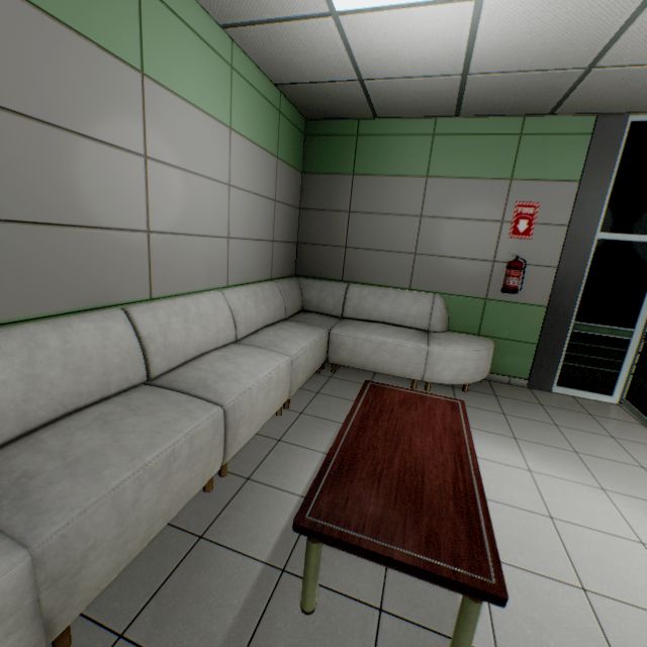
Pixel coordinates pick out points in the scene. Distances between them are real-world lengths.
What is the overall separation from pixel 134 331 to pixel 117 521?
119 centimetres

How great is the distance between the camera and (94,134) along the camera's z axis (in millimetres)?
1885

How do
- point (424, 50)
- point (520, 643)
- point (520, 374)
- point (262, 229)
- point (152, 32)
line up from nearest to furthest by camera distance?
1. point (520, 643)
2. point (152, 32)
3. point (424, 50)
4. point (262, 229)
5. point (520, 374)

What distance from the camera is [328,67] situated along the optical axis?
10.3 feet

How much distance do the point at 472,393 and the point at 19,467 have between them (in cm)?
411

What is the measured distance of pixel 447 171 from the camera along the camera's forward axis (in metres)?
4.17

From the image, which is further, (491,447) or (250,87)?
(250,87)

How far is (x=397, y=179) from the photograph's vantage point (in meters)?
4.37

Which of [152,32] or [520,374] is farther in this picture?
[520,374]

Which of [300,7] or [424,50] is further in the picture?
[424,50]

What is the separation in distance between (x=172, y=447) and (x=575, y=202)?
15.7 ft

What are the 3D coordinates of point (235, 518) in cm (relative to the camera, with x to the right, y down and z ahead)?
(-53, 117, 194)

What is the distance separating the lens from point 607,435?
130 inches

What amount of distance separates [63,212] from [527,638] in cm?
313

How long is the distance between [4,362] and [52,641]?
3.84 ft

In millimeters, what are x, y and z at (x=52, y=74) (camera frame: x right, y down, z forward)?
(-1377, -1265, 1642)

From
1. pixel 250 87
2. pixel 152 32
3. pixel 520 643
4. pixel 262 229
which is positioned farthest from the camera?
pixel 262 229

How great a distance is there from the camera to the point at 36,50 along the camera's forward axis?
1.57 meters

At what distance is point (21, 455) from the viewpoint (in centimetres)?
140

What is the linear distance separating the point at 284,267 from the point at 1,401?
354 cm

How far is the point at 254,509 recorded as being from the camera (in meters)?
2.01

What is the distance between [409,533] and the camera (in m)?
1.32

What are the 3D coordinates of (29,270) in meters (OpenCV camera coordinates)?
(-1.53, -0.28, 1.68)
